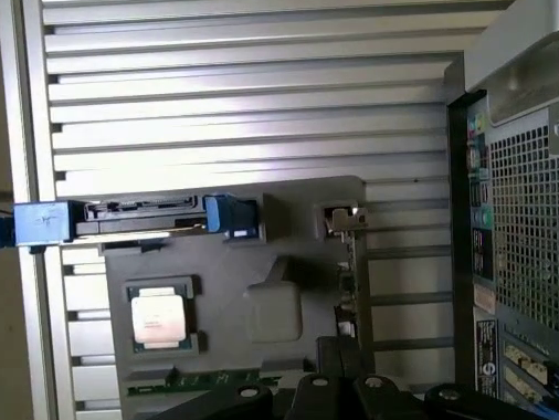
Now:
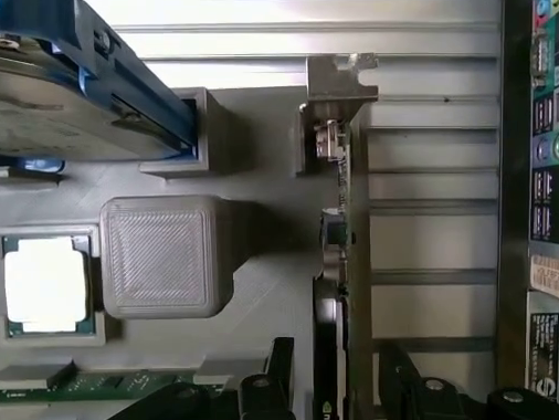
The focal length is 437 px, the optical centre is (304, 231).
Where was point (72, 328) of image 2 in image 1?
[176, 345]
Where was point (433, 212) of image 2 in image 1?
[410, 256]
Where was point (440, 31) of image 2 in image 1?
[409, 135]
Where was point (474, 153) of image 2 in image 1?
[435, 215]
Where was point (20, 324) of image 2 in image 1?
[142, 344]
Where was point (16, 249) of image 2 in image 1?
[137, 295]
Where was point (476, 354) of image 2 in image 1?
[443, 349]
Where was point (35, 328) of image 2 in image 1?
[152, 346]
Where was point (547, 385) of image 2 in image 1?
[489, 367]
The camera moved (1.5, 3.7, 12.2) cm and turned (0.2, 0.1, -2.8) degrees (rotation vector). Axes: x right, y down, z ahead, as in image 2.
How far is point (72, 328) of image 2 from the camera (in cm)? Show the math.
Same point in image 1: (176, 345)
Lens distortion: small
Without the rotation = (176, 345) rotated by (-0.2, -0.1, 2.8) degrees = (170, 340)
Disparity in x = 170 - 72 = 98 px
Pixels from centre = 170 - 304 = -134 px
Depth = (focal length * move right - pixels from centre * move ahead) / disparity = (437 * 1.5 - (-134) * 12.2) / 98 = (655.5 - (-1634.8)) / 98 = 2290.3 / 98 = 23.4 cm
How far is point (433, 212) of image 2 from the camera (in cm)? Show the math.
Same point in image 1: (410, 256)
Lens distortion: small
Without the rotation = (410, 256) rotated by (-0.2, -0.1, 2.8) degrees = (408, 263)
Disparity in y = 263 - 212 = 51 px
Pixels from centre = 263 - 231 = 32 px
Depth = (focal length * move down - pixels from centre * move ahead) / disparity = (437 * 3.7 - 32 * 12.2) / 51 = (1616.9 - 390.4) / 51 = 1226.5 / 51 = 24.0 cm
